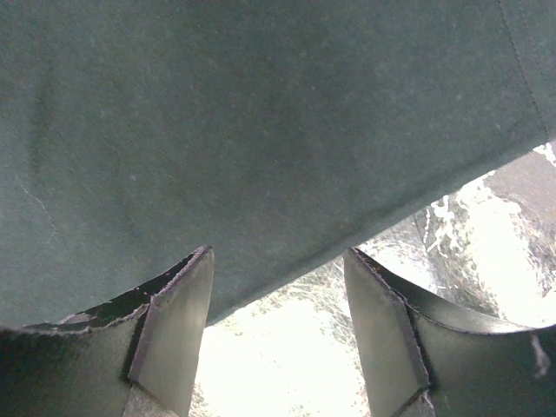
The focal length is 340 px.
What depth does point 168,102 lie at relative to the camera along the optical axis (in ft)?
0.47

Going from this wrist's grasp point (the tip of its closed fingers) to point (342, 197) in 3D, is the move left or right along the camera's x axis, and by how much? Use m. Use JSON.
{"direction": "right", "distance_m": 0.032}

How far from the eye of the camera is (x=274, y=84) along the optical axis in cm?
14.1

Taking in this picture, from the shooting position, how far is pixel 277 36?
13.3cm

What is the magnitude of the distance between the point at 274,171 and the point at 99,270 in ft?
0.35

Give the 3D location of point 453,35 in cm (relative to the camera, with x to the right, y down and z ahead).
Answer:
(7.0, -7.2, 13.6)

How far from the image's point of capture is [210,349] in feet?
0.68

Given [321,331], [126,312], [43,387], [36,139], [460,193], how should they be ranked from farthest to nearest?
[321,331]
[460,193]
[36,139]
[126,312]
[43,387]

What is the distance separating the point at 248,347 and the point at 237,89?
149mm

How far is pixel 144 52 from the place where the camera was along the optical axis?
133mm

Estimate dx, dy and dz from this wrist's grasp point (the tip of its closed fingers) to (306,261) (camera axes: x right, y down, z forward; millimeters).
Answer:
(15, 6, 32)

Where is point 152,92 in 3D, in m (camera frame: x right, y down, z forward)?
(-0.053, -0.049, 0.140)

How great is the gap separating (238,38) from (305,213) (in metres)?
0.08

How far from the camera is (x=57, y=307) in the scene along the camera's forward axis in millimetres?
185

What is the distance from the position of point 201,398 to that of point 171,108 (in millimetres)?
188

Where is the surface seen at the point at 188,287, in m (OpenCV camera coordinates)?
(-0.030, 0.025, 0.111)

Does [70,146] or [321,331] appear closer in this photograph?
[70,146]

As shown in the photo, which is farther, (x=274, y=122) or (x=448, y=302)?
(x=274, y=122)

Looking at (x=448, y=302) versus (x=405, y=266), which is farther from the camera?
(x=405, y=266)

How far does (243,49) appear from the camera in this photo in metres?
0.14

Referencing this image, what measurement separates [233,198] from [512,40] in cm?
13.6

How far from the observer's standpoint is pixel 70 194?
157mm

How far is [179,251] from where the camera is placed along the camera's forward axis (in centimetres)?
17.4

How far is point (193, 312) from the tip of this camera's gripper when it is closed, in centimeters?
4.6

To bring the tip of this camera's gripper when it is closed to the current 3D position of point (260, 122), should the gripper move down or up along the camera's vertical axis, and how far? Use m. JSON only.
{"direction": "up", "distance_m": 0.058}

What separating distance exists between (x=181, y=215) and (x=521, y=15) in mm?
168

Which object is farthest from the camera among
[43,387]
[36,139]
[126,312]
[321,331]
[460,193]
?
[321,331]
